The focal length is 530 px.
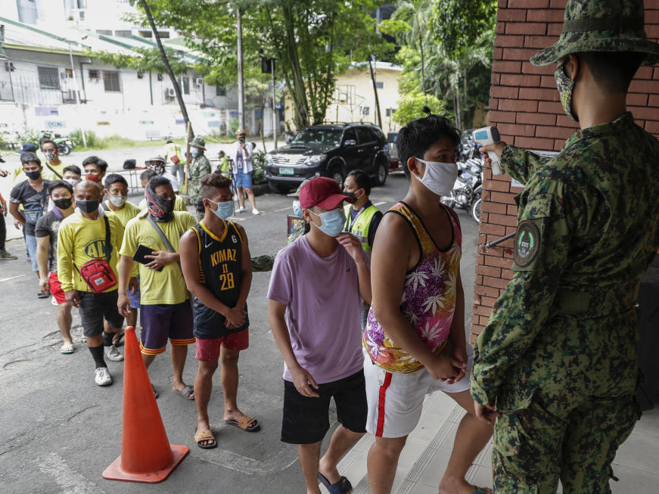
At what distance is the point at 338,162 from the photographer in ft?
49.8

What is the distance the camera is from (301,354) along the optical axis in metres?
2.77

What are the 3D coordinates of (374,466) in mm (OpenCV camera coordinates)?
(214, 1052, 2552)

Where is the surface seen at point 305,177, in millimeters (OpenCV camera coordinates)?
(-654, -1888, 14517)

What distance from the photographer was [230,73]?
66.0ft

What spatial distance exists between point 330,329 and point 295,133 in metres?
17.5

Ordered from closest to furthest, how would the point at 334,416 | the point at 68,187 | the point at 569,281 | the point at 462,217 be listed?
the point at 569,281 < the point at 334,416 < the point at 68,187 < the point at 462,217

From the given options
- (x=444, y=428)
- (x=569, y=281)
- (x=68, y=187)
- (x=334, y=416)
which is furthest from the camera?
(x=68, y=187)

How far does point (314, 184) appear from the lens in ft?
9.10

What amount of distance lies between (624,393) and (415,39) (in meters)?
30.9

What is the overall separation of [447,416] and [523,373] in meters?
2.14

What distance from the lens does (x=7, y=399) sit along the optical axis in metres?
4.57

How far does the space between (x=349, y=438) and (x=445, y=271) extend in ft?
4.02

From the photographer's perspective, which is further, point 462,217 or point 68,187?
point 462,217

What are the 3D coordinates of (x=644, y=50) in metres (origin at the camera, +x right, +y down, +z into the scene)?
(0.96, -0.60, 1.61)

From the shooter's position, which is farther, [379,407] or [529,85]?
[529,85]

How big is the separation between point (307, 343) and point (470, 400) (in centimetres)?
85

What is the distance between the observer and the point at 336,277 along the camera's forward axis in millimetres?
2775

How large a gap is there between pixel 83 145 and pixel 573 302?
3074cm

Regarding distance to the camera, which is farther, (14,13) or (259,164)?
(14,13)

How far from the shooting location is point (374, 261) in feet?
7.34

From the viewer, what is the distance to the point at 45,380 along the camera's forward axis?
492cm

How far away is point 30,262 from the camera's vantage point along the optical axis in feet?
28.7
